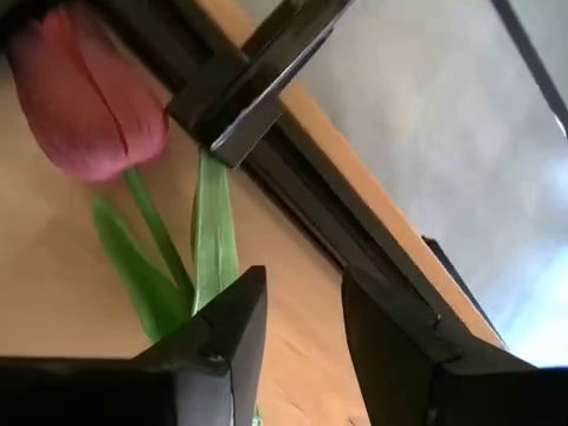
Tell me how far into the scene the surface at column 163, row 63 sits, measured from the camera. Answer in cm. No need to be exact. 10
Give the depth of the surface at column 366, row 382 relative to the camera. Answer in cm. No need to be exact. 8
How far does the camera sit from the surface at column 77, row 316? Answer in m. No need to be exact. 0.11
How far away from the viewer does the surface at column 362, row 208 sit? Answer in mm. 142
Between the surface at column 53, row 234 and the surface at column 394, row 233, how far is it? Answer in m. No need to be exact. 0.12
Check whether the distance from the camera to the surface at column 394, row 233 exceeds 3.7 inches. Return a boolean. true
